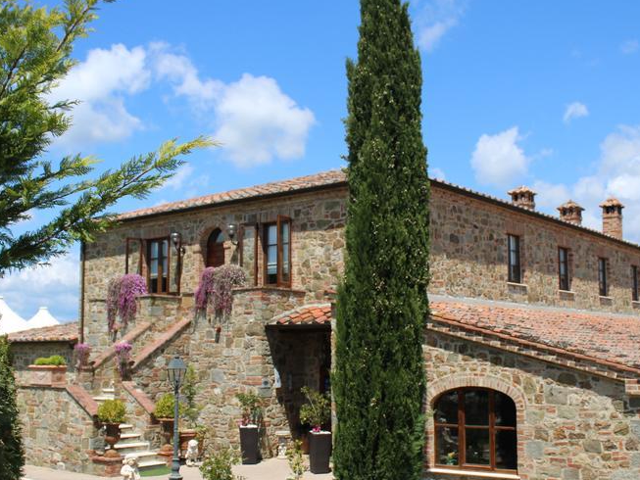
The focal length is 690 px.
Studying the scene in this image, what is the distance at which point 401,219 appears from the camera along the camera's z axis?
11526 mm

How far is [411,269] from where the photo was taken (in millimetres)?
11488

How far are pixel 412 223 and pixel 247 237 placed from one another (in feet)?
28.0

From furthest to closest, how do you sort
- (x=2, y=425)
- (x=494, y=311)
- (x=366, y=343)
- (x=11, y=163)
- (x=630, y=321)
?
1. (x=630, y=321)
2. (x=494, y=311)
3. (x=366, y=343)
4. (x=11, y=163)
5. (x=2, y=425)

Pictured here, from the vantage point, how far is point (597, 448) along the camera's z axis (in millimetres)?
11484

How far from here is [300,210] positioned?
18.3m

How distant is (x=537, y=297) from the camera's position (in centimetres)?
2070

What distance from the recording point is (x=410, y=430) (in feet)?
36.5

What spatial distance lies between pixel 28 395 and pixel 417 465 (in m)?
11.3

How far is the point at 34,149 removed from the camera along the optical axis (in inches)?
302

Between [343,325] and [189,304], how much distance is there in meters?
10.3

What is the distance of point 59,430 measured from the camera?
1699cm

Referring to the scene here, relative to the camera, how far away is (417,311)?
11303 mm

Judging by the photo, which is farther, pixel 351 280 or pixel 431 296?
pixel 431 296

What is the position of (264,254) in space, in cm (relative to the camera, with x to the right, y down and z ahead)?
(-153, 40, 1907)

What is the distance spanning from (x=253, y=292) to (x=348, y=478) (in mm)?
7119

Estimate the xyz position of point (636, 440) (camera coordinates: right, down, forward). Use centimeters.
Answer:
(523, 331, 1112)

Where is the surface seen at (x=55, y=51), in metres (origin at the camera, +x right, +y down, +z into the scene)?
(-2.84, -2.02, 7.59)

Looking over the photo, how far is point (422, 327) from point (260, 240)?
842 centimetres

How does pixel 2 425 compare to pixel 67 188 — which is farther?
pixel 67 188

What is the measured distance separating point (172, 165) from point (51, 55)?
66.3 inches

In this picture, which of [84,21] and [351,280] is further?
[351,280]

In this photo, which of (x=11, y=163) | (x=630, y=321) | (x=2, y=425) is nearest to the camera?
(x=2, y=425)
